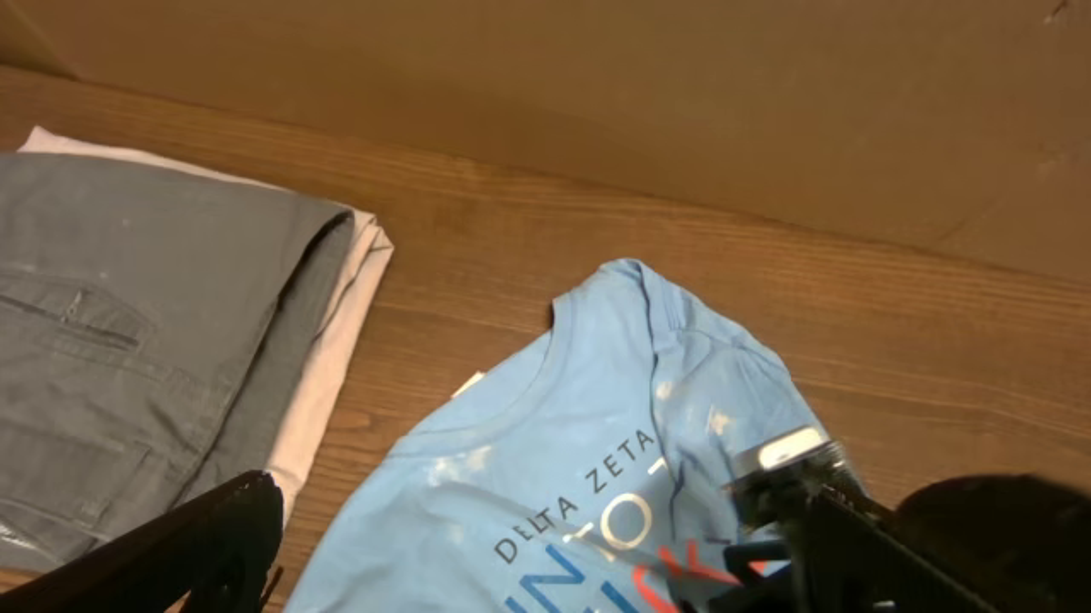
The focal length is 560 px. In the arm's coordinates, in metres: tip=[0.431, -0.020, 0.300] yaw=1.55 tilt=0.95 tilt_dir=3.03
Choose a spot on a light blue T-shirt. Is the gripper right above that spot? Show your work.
Light blue T-shirt: pixel (542, 504)
Spot straight below the gripper: (486, 574)
Gap right in the image ≈ 0.037 m
Gap up in the image ≈ 0.046 m
Image right, in the arm's axes = (cos(yaw), sin(yaw)) = (cos(1.55), sin(1.55)) = (0.021, 1.000)
Image up, in the arm's axes = (-sin(yaw), cos(yaw)) = (-1.000, 0.021)
Move = gap right × image right + gap up × image up = 0.037 × (0.021, 1.000) + 0.046 × (-1.000, 0.021) = (-0.045, 0.038) m
Goal = tip + move = (0.431, -0.020) + (-0.045, 0.038) = (0.386, 0.018) m
Length of the move = √((-0.045)² + 0.038²) = 0.059 m
Lined up (within 0.02 m)? 0.059 ≥ 0.02, so no
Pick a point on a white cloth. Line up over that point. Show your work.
White cloth: pixel (304, 423)
Spot straight below the gripper: (486, 574)
Gap right in the image ≈ -0.132 m
Gap up in the image ≈ 0.094 m
Image right, in the arm's axes = (cos(yaw), sin(yaw)) = (cos(1.55), sin(1.55)) = (0.021, 1.000)
Image up, in the arm's axes = (-sin(yaw), cos(yaw)) = (-1.000, 0.021)
Move = gap right × image right + gap up × image up = -0.132 × (0.021, 1.000) + 0.094 × (-1.000, 0.021) = (-0.097, -0.130) m
Goal = tip + move = (0.431, -0.020) + (-0.097, -0.130) = (0.334, -0.150) m
Length of the move = √((-0.097)² + (-0.130)²) = 0.162 m
Lined up already (within 0.02 m)? 0.162 ≥ 0.02, so no
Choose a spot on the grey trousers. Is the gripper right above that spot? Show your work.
Grey trousers: pixel (167, 266)
Spot straight below the gripper: (486, 574)
Gap right in the image ≈ -0.221 m
Gap up in the image ≈ 0.177 m
Image right, in the arm's axes = (cos(yaw), sin(yaw)) = (cos(1.55), sin(1.55)) = (0.021, 1.000)
Image up, in the arm's axes = (-sin(yaw), cos(yaw)) = (-1.000, 0.021)
Move = gap right × image right + gap up × image up = -0.221 × (0.021, 1.000) + 0.177 × (-1.000, 0.021) = (-0.182, -0.217) m
Goal = tip + move = (0.431, -0.020) + (-0.182, -0.217) = (0.249, -0.237) m
Length of the move = √((-0.182)² + (-0.217)²) = 0.283 m
Lined up (within 0.02 m)? 0.283 ≥ 0.02, so no
